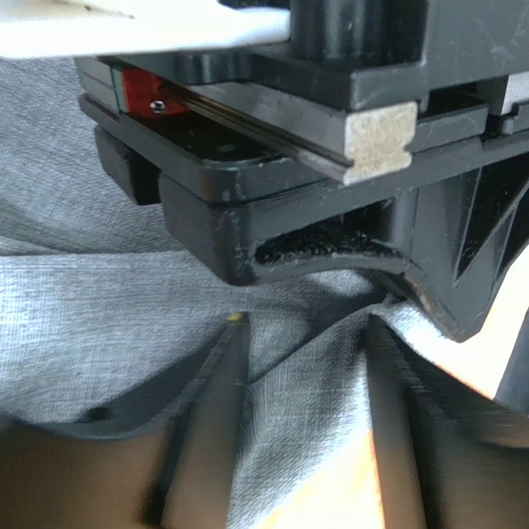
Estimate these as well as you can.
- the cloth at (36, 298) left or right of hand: Left
